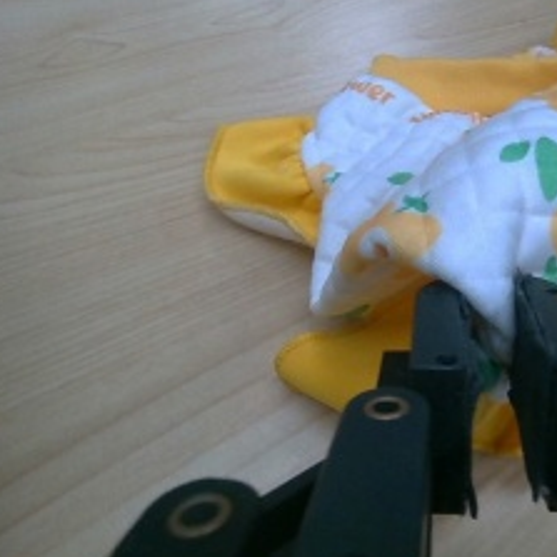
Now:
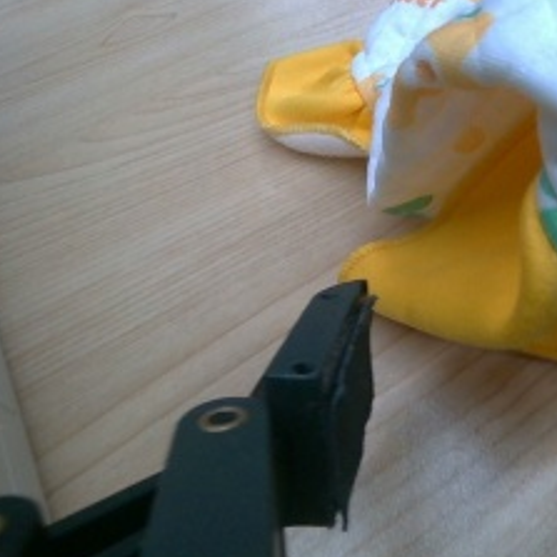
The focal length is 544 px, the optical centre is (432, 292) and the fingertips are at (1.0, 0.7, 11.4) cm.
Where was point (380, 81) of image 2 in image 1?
[329, 174]
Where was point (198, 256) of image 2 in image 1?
[135, 313]
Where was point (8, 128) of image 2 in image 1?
out of view
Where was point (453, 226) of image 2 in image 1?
[381, 327]
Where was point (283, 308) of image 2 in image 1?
[217, 375]
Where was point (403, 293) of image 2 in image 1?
[331, 381]
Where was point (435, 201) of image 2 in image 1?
[370, 308]
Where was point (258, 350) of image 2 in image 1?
[191, 416]
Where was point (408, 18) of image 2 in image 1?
[359, 108]
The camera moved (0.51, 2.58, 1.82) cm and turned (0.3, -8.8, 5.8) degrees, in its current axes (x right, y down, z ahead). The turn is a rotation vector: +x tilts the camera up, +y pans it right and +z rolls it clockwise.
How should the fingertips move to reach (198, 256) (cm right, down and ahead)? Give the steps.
In image 1: (135, 313)
Lens distortion: small
Without the rotation = (135, 313) rotated by (-0.3, 8.8, -5.8) degrees = (239, 338)
Shift in y = 338 - 256 = 82 px
Pixels from centre = 338 - 292 = 46 px
Depth = (focal length * move down - pixels from centre * move ahead) / shift = (544 * 2.58 - 46 * 1.82) / 82 = (1403.52 - 83.72) / 82 = 1319.8 / 82 = 16.1 cm
Right of the camera = (x - centre x) * depth / focal length = (198 - 432) * 16.1 / 544 = -6.9 cm
Down from the camera = (y - centre y) * depth / focal length = (256 - 292) * 16.1 / 544 = -1.1 cm
Offset = (right, down, depth) - fingertips = (-6.9, -1.1, 16.1) - (1.0, 0.7, 11.4) = (-7.9, -1.8, 4.7) cm
Is that point where the fingertips would close? no
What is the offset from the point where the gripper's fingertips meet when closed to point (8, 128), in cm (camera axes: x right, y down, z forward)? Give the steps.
In image 1: out of view, so can't triangulate
Estimated depth: about 19.3 cm
Right of the camera: about -15.2 cm
Down from the camera: about -5.9 cm
Offset = (right, down, depth) - fingertips = (-15.2, -5.9, 19.3) - (1.0, 0.7, 11.4) = (-16.2, -6.6, 7.9) cm
Is that point where the fingertips would close? no
